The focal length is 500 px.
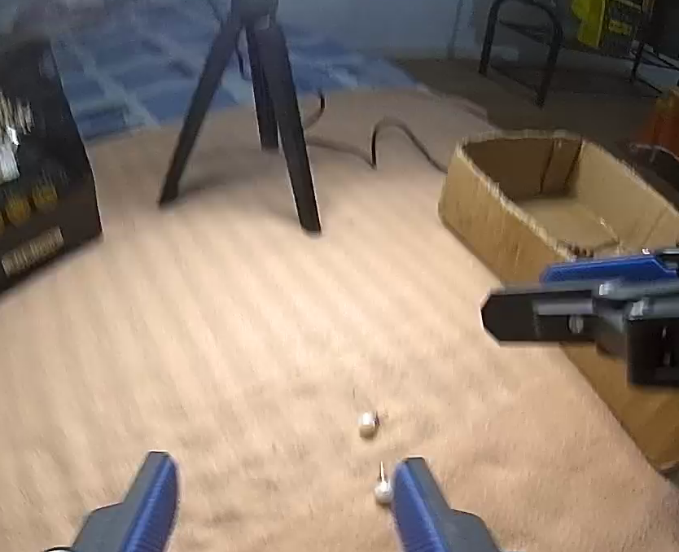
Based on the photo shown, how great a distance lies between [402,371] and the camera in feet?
0.898

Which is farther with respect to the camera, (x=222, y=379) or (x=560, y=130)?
(x=560, y=130)

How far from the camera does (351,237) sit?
367mm

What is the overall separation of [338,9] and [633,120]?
134.8 cm

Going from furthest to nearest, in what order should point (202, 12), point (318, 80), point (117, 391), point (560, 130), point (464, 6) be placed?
point (464, 6) > point (560, 130) > point (202, 12) > point (318, 80) > point (117, 391)

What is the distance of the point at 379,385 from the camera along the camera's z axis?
0.264 metres

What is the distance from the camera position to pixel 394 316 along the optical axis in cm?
30.6

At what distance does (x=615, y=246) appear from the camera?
0.396 meters

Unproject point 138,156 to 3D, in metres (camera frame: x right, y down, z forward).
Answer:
(-0.182, -0.115, 0.432)

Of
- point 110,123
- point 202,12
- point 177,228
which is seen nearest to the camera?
point 177,228

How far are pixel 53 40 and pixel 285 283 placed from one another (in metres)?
0.888

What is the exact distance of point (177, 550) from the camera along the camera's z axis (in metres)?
0.181

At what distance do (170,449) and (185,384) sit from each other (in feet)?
0.132

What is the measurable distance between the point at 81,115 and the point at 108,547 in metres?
0.605

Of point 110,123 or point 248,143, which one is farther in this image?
point 110,123

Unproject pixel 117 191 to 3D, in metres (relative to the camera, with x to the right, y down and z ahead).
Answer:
(-0.182, -0.074, 0.387)

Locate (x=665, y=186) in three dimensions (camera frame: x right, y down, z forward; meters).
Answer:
(1.081, -0.324, 1.391)

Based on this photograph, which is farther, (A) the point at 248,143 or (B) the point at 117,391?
(A) the point at 248,143

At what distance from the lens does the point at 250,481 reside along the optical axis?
0.698 feet

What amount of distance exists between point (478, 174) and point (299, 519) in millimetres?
242

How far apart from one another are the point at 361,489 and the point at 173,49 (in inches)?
31.28

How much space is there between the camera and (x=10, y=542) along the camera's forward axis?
0.166 meters

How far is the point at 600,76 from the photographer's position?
2.434 m
